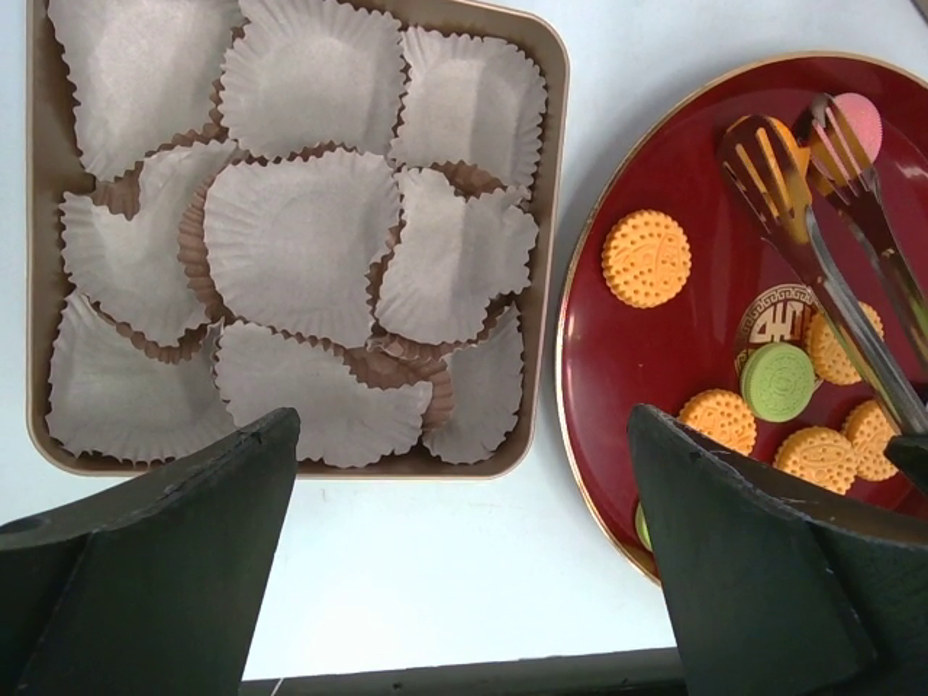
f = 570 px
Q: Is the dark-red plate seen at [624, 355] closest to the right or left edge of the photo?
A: right
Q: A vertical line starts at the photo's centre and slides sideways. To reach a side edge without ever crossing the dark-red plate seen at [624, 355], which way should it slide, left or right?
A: left
